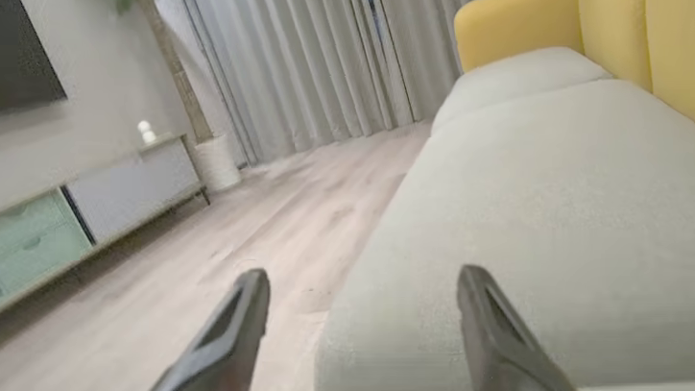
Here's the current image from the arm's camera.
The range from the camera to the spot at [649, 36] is 1.20 metres.
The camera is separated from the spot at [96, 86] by 2.91 metres.
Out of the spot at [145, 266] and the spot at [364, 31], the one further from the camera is the spot at [364, 31].
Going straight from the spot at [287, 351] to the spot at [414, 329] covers 0.76 metres.
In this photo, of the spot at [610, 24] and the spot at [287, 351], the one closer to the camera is the spot at [287, 351].
